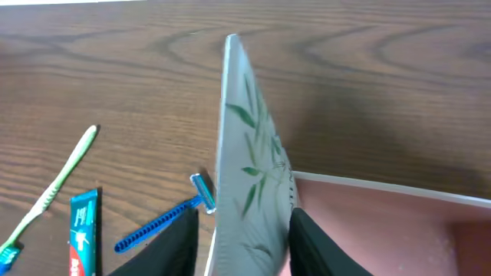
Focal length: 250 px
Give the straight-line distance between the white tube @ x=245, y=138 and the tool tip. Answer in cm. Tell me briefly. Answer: Looks like 3.8 cm.
